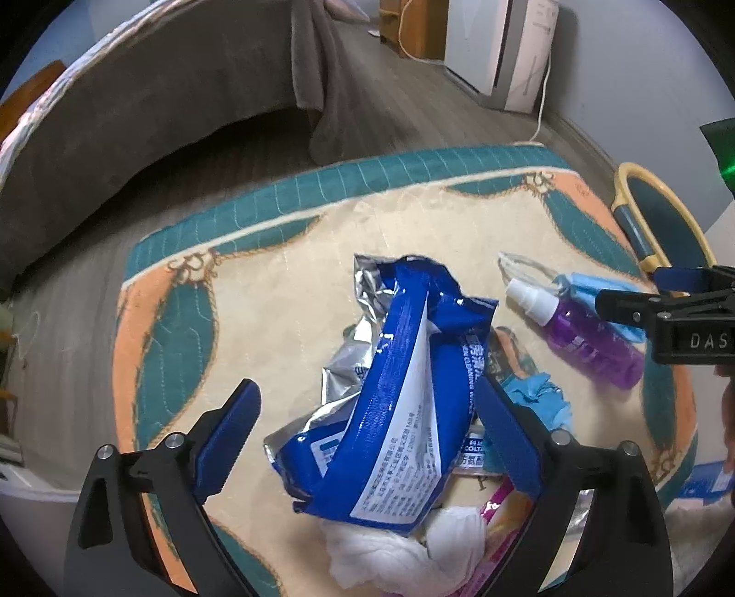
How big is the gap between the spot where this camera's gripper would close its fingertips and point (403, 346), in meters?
0.023

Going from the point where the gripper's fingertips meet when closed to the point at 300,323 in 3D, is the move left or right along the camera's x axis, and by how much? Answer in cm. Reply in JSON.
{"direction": "left", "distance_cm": 4.4}

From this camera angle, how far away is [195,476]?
5.6cm

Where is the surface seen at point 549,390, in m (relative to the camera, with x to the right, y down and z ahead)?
(0.107, 0.052, 0.137)

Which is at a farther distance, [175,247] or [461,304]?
[175,247]

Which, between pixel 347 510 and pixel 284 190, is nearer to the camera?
pixel 347 510

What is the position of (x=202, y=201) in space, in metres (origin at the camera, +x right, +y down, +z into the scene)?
(-0.398, -0.245, 0.564)

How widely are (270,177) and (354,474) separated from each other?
0.641 metres

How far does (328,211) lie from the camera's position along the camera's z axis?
21.2cm

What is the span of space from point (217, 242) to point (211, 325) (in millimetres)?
70

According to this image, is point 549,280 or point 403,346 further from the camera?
point 549,280

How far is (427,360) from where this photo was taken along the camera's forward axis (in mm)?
133

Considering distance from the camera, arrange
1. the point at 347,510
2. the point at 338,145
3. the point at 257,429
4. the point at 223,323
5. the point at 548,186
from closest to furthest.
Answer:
1. the point at 347,510
2. the point at 257,429
3. the point at 223,323
4. the point at 548,186
5. the point at 338,145

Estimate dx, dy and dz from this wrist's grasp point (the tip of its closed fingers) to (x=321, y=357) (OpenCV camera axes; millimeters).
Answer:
(-29, -1, 41)

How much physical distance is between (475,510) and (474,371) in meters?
0.083

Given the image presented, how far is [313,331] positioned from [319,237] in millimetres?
72

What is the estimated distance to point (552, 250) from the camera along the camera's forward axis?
19.7 centimetres

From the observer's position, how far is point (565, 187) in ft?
0.735

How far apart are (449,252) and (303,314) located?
0.112 m

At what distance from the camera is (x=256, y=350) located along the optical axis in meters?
0.174

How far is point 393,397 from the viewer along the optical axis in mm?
110

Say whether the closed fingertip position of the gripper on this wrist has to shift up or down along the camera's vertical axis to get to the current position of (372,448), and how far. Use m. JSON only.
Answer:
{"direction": "down", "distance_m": 0.021}

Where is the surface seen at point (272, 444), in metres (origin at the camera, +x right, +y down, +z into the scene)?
(-0.044, 0.065, 0.114)

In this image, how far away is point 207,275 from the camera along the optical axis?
19.3 centimetres

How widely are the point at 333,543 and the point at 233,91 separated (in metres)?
0.687

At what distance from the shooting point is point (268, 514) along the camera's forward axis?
0.416 feet

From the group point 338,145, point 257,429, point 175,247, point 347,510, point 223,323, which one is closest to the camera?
point 347,510
